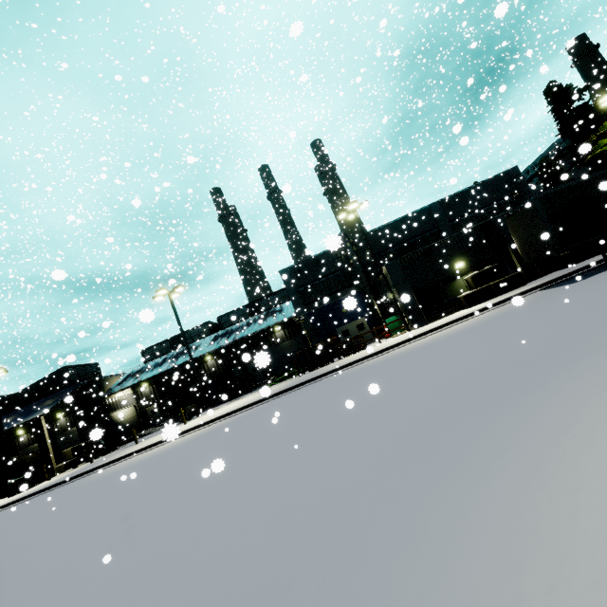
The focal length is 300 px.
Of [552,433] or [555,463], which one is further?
[552,433]

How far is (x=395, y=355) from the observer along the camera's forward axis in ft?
46.0

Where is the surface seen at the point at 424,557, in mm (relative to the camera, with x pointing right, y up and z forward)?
(881, -1848, 2211)

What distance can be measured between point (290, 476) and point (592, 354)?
4.99 m

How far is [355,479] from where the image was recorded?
12.4 ft

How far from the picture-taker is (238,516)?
416 cm

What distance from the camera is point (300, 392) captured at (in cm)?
1523

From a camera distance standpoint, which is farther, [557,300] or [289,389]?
[289,389]

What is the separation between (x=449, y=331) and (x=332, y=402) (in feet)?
27.3

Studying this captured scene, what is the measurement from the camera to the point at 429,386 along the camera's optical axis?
21.7 feet

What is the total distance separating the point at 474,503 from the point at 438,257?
21.0 meters

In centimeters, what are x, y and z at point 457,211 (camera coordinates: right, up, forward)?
(1491, 885, 2936)

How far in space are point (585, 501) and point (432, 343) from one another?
36.7 ft

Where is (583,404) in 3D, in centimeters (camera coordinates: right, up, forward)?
(307, -111, 332)

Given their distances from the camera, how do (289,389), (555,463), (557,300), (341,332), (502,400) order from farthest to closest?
(341,332) → (289,389) → (557,300) → (502,400) → (555,463)

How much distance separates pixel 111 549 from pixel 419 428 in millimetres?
5254

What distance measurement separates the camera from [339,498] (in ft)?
11.5

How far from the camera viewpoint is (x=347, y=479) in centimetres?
386

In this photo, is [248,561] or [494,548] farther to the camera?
[248,561]

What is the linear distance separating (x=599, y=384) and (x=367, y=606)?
3.62 meters

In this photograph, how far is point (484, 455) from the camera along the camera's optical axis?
10.3 ft

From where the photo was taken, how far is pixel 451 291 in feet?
69.1

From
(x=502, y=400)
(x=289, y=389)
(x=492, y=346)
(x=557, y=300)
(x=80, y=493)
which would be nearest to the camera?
(x=502, y=400)
